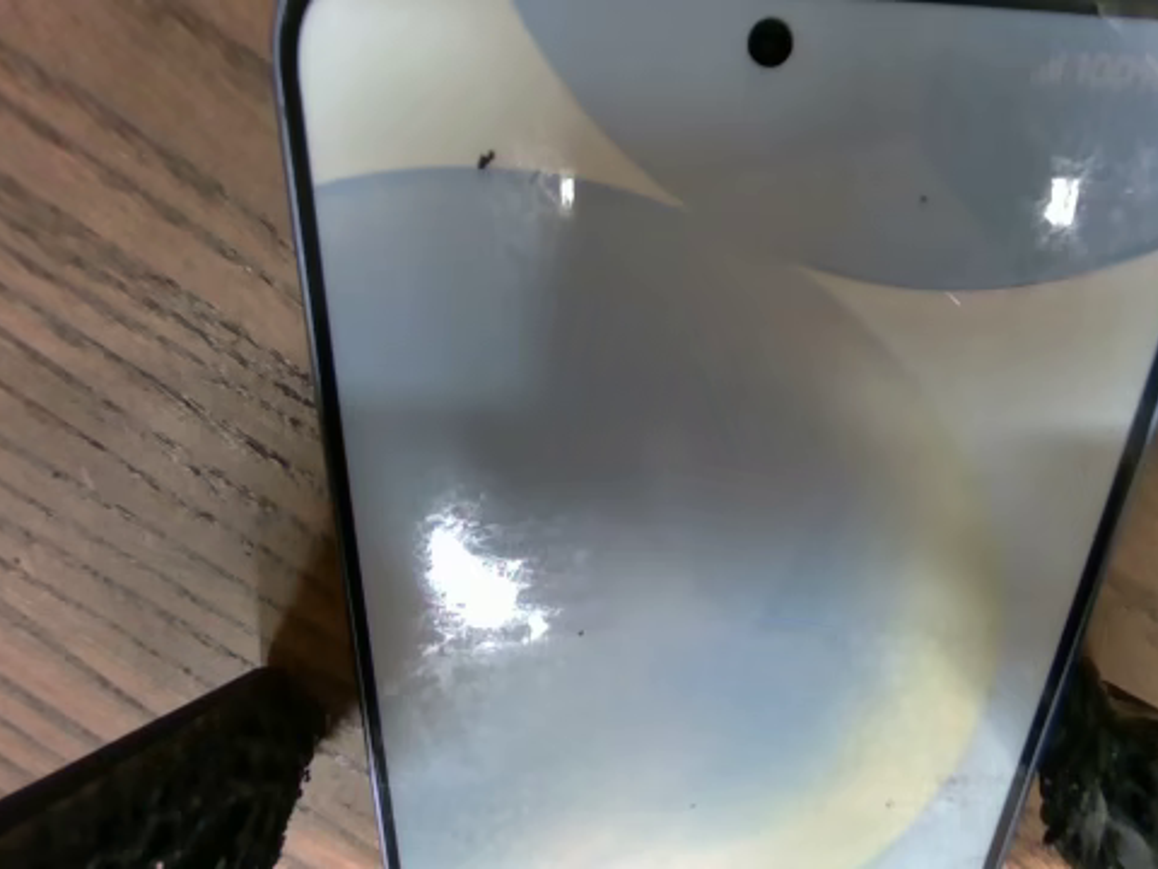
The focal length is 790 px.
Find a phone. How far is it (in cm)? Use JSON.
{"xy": [756, 254], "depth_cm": 6.3}
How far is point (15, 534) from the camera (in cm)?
8.6
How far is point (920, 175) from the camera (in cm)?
6.0
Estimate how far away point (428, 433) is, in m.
0.071
